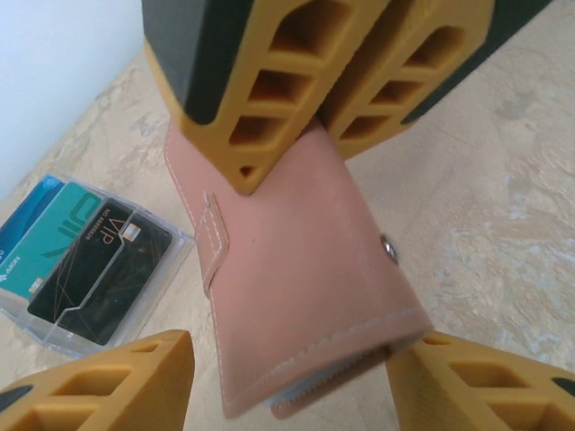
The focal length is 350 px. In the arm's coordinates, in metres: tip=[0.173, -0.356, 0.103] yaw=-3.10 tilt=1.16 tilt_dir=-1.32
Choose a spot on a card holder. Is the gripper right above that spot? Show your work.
Card holder: at (296, 296)
Going straight down, the gripper lands at: (286, 340)
Offset right in the picture ≈ 0.017 m
Offset up in the picture ≈ -0.003 m
Picture right, in the arm's axes = (cos(yaw), sin(yaw)) = (cos(-3.10), sin(-3.10)) = (-0.999, -0.042)
Picture up, in the arm's axes = (-sin(yaw), cos(yaw)) = (0.042, -0.999)
Move = offset right · picture right + offset up · picture up = 0.017 · (-0.999, -0.042) + (-0.003) · (0.042, -0.999) = (-0.017, 0.002) m
Target = tip + move = (0.173, -0.356) + (-0.017, 0.002) = (0.156, -0.354) m
Length of the move = √((-0.017)² + 0.002²) = 0.017 m
Lined up (within 0.02 m)? 0.017 < 0.02, so yes
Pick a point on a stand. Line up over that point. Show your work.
Stand: at (85, 260)
Going straight down, the gripper lands at: (286, 340)
Offset right in the picture ≈ -0.172 m
Offset up in the picture ≈ 0.088 m
Picture right, in the arm's axes = (cos(yaw), sin(yaw)) = (cos(-3.10), sin(-3.10)) = (-0.999, -0.042)
Picture up, in the arm's axes = (-sin(yaw), cos(yaw)) = (0.042, -0.999)
Move = offset right · picture right + offset up · picture up = -0.172 · (-0.999, -0.042) + 0.088 · (0.042, -0.999) = (0.176, -0.081) m
Target = tip + move = (0.173, -0.356) + (0.176, -0.081) = (0.349, -0.437) m
Length of the move = √(0.176² + (-0.081)²) = 0.194 m
Lined up already (within 0.02 m)? 0.194 ≥ 0.02, so no
